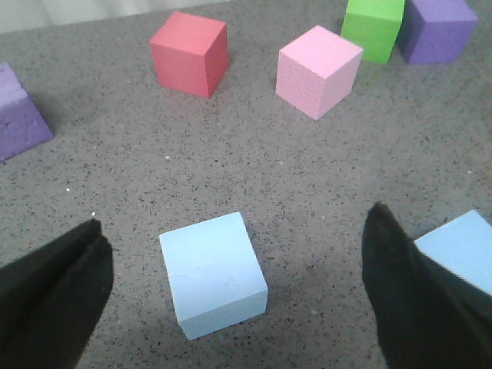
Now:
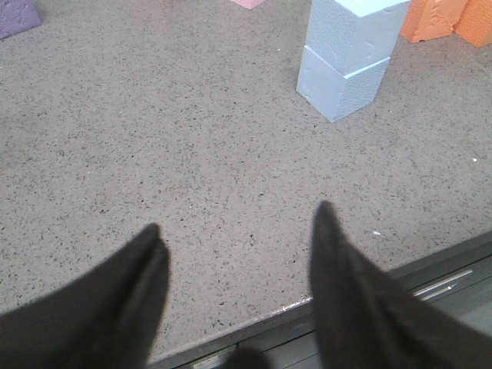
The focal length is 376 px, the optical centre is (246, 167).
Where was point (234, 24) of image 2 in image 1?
[296, 144]
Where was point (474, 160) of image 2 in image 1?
out of view
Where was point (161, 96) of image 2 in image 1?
hidden
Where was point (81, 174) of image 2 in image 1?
out of view
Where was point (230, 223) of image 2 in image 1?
out of view
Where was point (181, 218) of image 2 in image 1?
out of view
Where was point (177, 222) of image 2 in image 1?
out of view
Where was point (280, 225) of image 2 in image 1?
out of view
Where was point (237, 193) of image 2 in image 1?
out of view
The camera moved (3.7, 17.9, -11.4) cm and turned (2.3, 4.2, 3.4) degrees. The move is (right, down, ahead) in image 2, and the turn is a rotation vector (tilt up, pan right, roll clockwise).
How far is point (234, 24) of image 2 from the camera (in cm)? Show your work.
In image 1: (296, 144)
Lens distortion: small
With the camera's turn undone = (296, 144) rotated by (-2.3, -4.2, -3.4) degrees = (267, 157)
Disparity in y = 157 − 24 = 133 px
Pixels from centre = 157 − 167 = -10 px
Depth = (focal length × move down − pixels from centre × move ahead) / disparity = (376 × 17.9 − (-10) × (-11.4)) / 133 = (6730.4 − 114) / 133 = 6616.4 / 133 = 49.7 cm
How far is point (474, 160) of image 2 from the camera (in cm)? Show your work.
In image 1: out of view, so can't triangulate
Depth ≈ 36.9 cm
